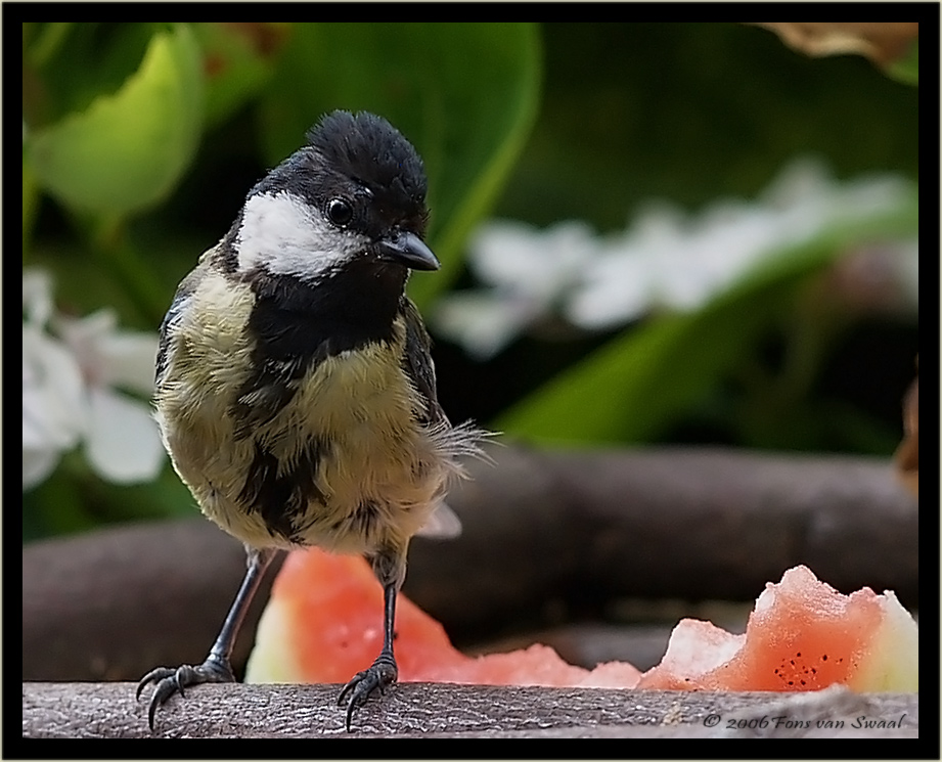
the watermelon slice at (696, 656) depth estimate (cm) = 33.5
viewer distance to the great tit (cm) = 34.0
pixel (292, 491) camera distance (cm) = 34.9
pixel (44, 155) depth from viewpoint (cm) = 42.0
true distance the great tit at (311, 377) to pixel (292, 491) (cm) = 2.4
